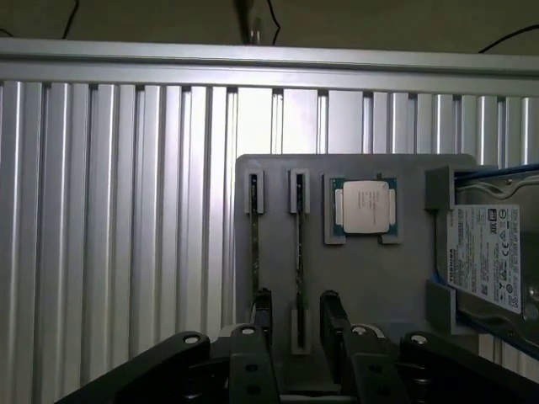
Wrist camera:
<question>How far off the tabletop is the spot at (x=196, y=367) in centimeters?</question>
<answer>approx. 19.0 cm</answer>
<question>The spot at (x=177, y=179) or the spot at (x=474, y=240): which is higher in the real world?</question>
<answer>the spot at (x=474, y=240)</answer>
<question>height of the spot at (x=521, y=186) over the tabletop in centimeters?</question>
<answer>approx. 10.5 cm</answer>
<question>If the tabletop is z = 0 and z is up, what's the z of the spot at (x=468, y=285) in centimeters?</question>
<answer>approx. 5.6 cm</answer>
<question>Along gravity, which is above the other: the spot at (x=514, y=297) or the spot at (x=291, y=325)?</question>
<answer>the spot at (x=514, y=297)</answer>
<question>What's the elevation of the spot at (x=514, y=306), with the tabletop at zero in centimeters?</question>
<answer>approx. 10.0 cm</answer>
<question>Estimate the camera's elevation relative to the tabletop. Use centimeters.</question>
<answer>approx. 28.4 cm</answer>
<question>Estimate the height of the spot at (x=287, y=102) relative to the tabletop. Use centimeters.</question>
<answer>approx. 0.0 cm</answer>
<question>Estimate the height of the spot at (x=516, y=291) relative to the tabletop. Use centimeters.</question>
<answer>approx. 10.1 cm</answer>
